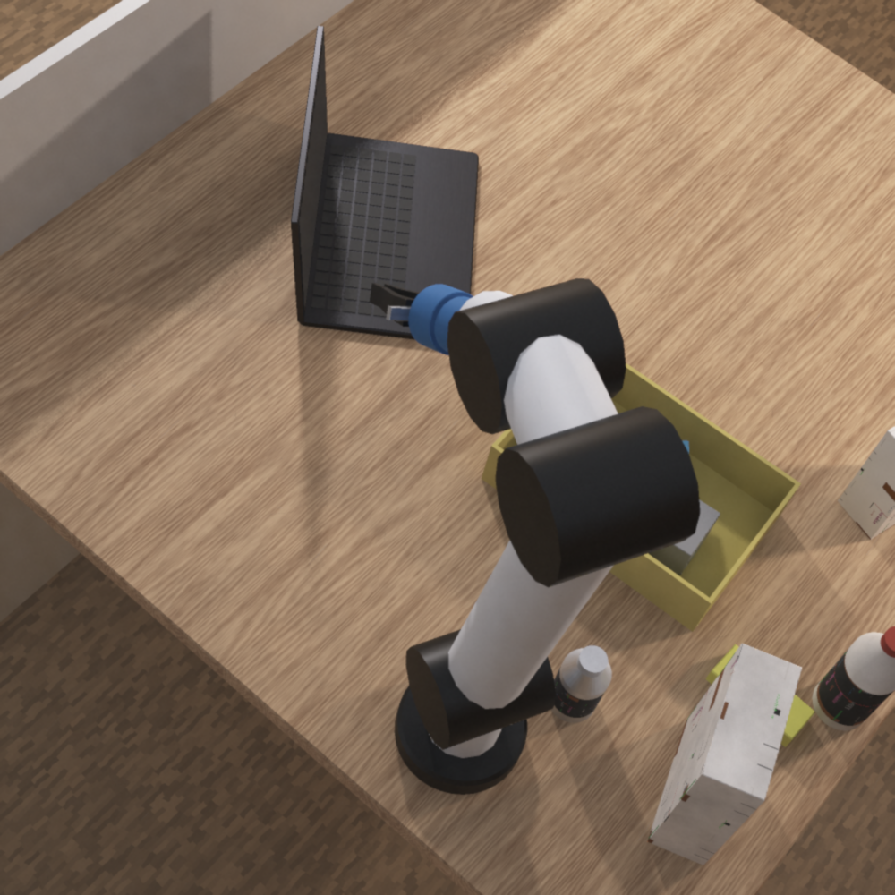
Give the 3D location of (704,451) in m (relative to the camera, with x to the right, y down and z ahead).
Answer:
(0.306, 0.005, 1.900)

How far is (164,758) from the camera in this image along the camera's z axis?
8.358 feet

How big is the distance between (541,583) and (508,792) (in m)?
0.570

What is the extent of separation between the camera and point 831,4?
3670mm

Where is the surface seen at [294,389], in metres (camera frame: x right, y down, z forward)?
(-0.181, -0.068, 1.895)

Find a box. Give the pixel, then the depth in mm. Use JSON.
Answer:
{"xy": [726, 754], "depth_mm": 1504}

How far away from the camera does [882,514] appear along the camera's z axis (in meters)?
1.854

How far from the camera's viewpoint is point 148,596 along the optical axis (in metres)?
1.734

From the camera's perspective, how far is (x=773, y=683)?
5.081 ft

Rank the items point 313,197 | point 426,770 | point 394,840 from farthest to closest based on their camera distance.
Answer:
1. point 394,840
2. point 313,197
3. point 426,770

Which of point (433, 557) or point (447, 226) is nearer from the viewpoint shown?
point (433, 557)

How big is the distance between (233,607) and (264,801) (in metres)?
0.884

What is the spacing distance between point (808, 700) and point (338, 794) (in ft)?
3.300

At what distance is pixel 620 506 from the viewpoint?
1128 mm

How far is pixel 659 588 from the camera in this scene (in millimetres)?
1784

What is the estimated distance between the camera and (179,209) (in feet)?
6.588

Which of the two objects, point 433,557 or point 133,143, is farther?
point 133,143

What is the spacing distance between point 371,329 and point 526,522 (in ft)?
2.677

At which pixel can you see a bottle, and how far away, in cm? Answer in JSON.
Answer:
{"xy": [581, 684], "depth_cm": 165.5}
